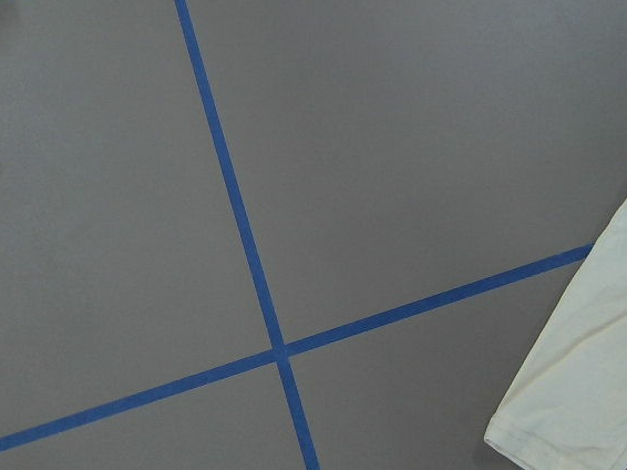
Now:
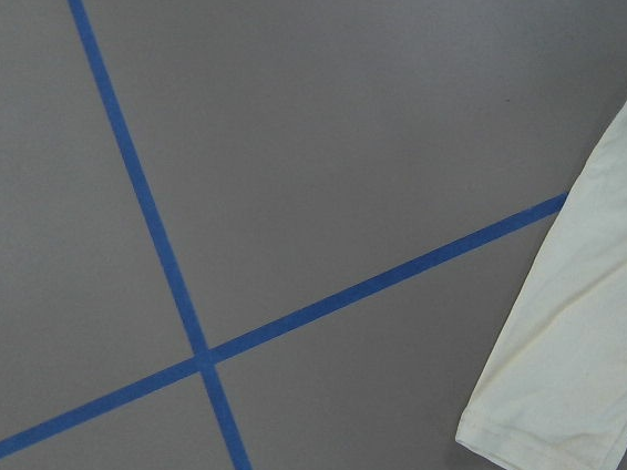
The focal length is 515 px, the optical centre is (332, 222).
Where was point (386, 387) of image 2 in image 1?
[428, 391]
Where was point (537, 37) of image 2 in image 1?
[577, 110]
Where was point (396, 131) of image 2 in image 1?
[451, 179]
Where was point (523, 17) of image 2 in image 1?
[566, 92]
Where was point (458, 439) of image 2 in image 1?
[486, 439]
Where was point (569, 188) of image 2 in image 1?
[595, 240]
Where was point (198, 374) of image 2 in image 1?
[275, 363]
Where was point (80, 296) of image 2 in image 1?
[184, 291]
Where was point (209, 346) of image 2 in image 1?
[285, 341]
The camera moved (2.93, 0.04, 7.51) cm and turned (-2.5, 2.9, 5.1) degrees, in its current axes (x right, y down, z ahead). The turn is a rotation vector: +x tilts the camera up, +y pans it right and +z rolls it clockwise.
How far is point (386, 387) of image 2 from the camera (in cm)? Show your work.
Same point in image 1: (428, 391)
Lens distortion: small
With the camera's turn undone = (428, 391) rotated by (2.5, -2.9, -5.1) degrees = (414, 357)
Parallax in y = 357 − 387 = -30 px
Pixels from centre = 357 − 222 = 135 px
Depth = (focal length × move down − pixels from centre × move ahead) / parallax = (515 × 0.04 − 135 × 7.51) / (-30) = (20.6 − 1013.85) / (-30) = -993.25 / (-30) = 33.1 cm
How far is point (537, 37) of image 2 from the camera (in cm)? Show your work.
Same point in image 1: (577, 110)
Lens distortion: small
With the camera's turn undone = (577, 110) rotated by (2.5, -2.9, -5.1) degrees = (537, 69)
Parallax in y = 69 − 37 = 32 px
Pixels from centre = 69 − 222 = -153 px
Depth = (focal length × move down − pixels from centre × move ahead) / parallax = (515 × 0.04 − (-153) × 7.51) / 32 = (20.6 − (-1149.03)) / 32 = 1169.63 / 32 = 36.6 cm
